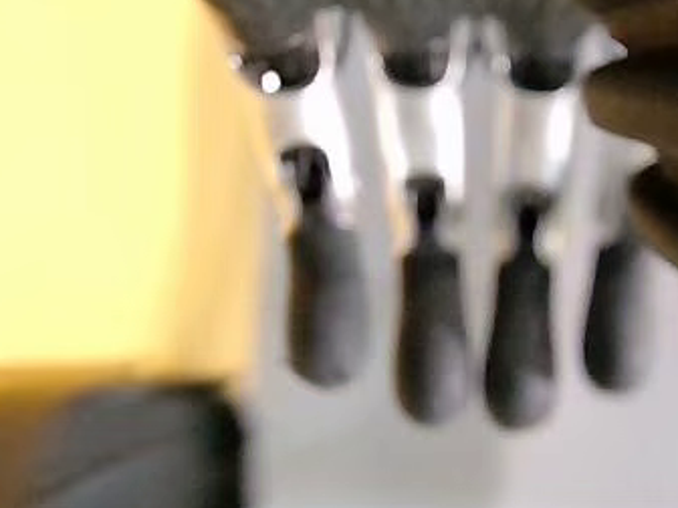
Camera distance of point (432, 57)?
Approximately 11.6 centimeters

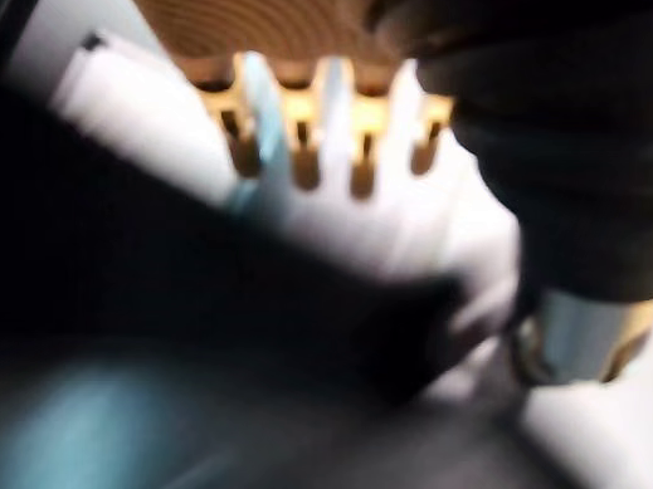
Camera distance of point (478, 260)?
Approximately 22.7 centimeters

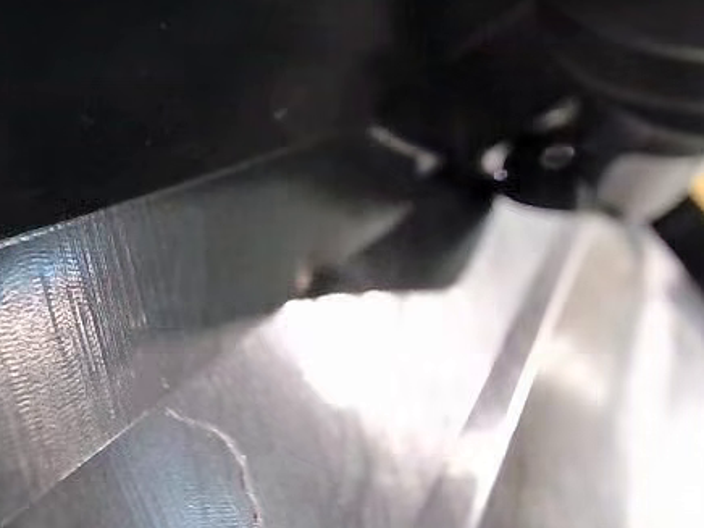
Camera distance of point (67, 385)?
Approximately 6.1 centimeters

